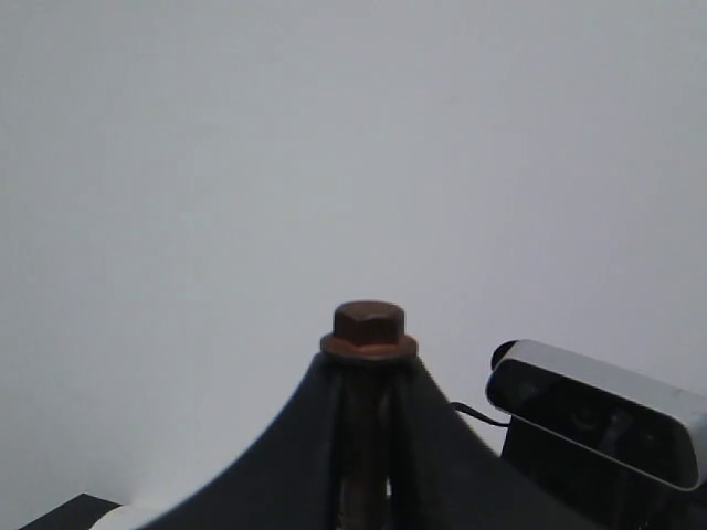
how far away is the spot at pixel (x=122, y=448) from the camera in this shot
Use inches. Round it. 27 in
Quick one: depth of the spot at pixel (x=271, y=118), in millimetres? 565 mm
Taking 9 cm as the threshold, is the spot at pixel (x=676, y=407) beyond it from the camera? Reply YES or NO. YES
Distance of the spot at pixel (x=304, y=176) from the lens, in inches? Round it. 22 in
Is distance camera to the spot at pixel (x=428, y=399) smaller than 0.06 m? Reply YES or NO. NO
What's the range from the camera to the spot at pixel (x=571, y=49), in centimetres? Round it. 50 cm
